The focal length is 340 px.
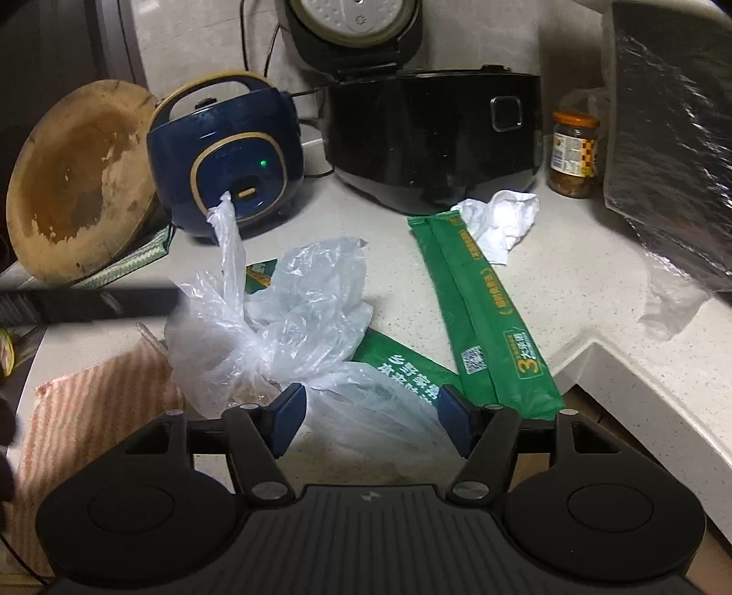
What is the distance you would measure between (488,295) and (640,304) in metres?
0.155

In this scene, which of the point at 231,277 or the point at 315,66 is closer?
the point at 231,277

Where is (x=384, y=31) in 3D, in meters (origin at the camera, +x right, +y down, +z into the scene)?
(0.022, -0.484, 0.462)

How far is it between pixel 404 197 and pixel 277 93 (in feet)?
0.738

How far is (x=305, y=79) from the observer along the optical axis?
1.758 feet

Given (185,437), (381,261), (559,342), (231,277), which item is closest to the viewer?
(185,437)

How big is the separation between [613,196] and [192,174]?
0.476m

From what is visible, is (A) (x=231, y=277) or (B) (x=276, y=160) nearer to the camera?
(A) (x=231, y=277)

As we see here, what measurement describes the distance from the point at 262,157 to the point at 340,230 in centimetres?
13.1

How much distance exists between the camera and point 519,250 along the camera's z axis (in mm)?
323

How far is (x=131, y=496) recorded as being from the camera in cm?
4.4

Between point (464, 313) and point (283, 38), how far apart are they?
560 millimetres

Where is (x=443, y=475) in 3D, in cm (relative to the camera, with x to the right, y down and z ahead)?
(3.7, 9.0, 16.2)

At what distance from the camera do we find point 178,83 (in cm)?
43.5

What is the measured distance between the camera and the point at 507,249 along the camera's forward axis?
310 millimetres

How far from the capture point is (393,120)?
1.081 ft

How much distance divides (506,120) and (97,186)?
0.611 m

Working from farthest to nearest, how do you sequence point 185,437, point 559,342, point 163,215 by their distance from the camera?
1. point 163,215
2. point 559,342
3. point 185,437

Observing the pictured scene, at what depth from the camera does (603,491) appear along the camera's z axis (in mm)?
47

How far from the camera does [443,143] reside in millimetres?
327

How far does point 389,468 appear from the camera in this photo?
17.1 centimetres

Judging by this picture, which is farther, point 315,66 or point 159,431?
point 315,66

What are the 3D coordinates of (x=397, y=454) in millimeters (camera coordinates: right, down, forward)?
(13, 80, 168)
